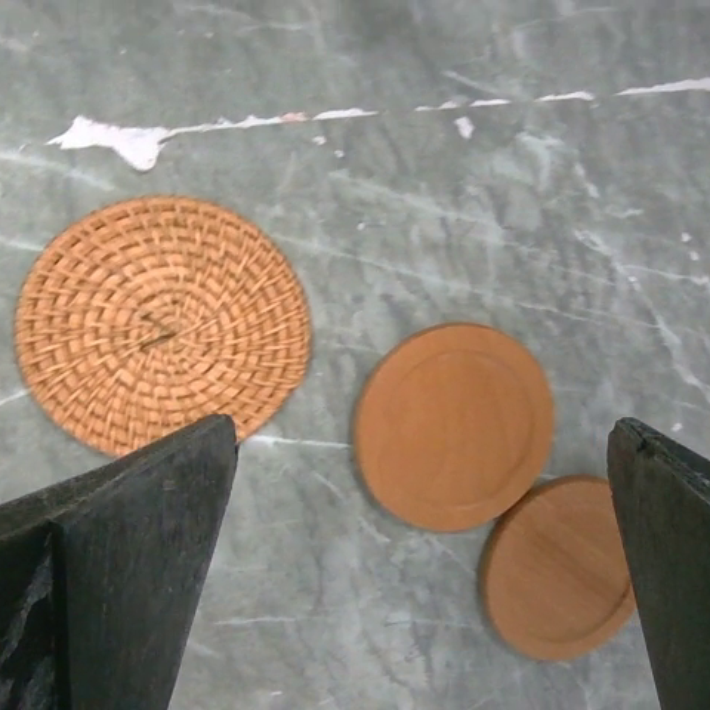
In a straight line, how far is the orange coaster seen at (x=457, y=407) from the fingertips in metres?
0.124
